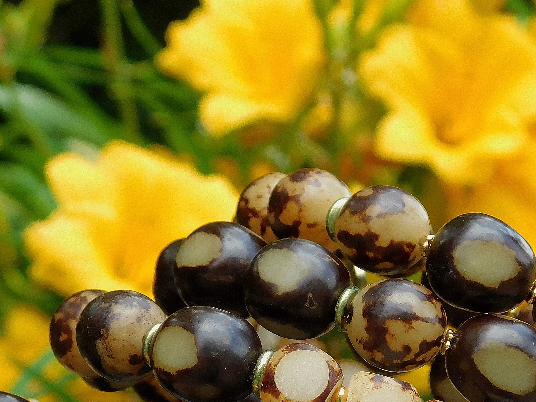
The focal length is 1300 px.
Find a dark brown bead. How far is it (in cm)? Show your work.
Location: (480, 264)
Edge pixels: (430, 248), (533, 282)
Size in pixels = sqrt((533 - 430)^2 + (282 - 248)^2) = 108 px
True size ≈ 1.5 cm
Distance from the camera = focal length * true size / size in pixels = 1300 * 1.5 / 108 = 18.1 cm
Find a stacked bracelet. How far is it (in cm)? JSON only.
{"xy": [294, 401], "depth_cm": 17.2}
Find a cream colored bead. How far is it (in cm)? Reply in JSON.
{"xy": [299, 385], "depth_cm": 17.2}
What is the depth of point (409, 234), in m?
0.179
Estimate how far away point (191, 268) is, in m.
0.183
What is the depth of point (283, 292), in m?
0.173
